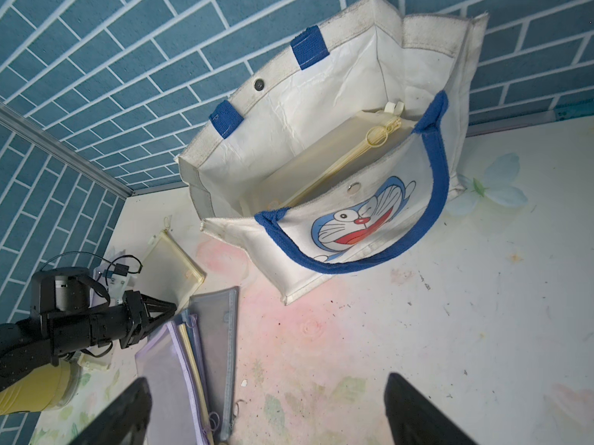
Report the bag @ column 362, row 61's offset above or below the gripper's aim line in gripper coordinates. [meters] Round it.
up by 0.13 meters
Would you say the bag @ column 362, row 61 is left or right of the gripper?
right
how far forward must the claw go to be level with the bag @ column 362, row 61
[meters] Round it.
0.33 meters
